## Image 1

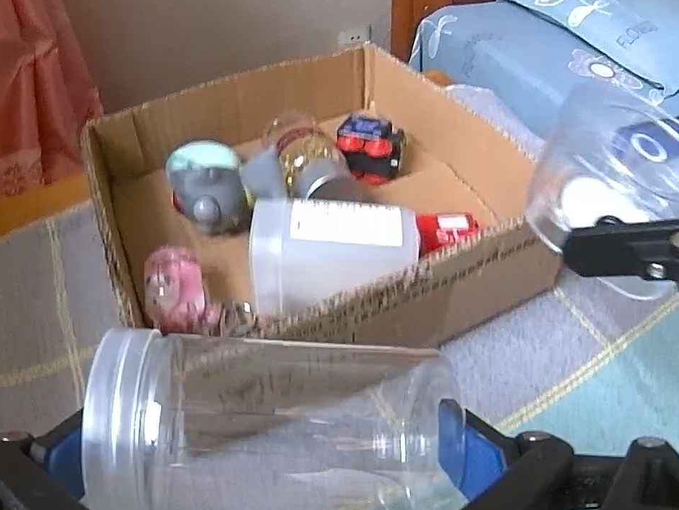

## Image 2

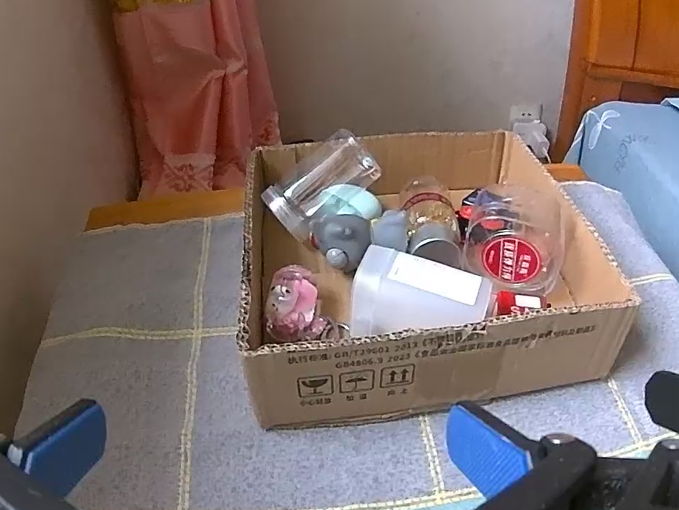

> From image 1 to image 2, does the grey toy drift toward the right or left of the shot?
right
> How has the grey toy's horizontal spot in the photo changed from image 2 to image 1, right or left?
left
